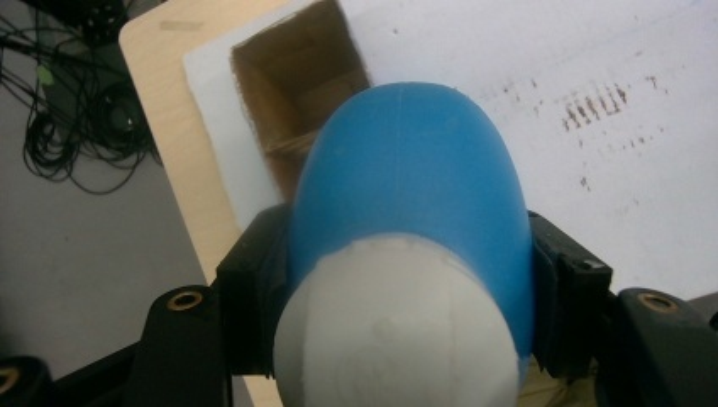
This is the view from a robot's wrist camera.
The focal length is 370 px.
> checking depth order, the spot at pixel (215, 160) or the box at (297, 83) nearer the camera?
The box at (297, 83)
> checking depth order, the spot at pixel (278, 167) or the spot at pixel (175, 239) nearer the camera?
The spot at pixel (278, 167)
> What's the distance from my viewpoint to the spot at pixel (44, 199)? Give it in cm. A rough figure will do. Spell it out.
One hundred twenty-nine centimetres
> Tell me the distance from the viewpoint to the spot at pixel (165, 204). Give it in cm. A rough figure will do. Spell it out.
One hundred twenty-one centimetres
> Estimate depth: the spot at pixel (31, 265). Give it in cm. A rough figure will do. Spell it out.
One hundred thirty-one centimetres
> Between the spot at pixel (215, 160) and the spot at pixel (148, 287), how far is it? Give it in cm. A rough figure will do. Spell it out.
Ninety-five centimetres
